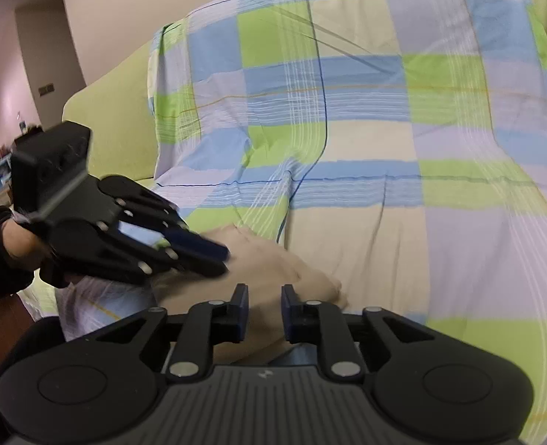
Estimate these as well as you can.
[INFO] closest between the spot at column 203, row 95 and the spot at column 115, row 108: spot at column 203, row 95
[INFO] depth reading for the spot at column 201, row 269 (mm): 197
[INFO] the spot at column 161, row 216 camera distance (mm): 215
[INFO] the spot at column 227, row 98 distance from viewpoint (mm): 584
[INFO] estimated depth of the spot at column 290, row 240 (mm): 274
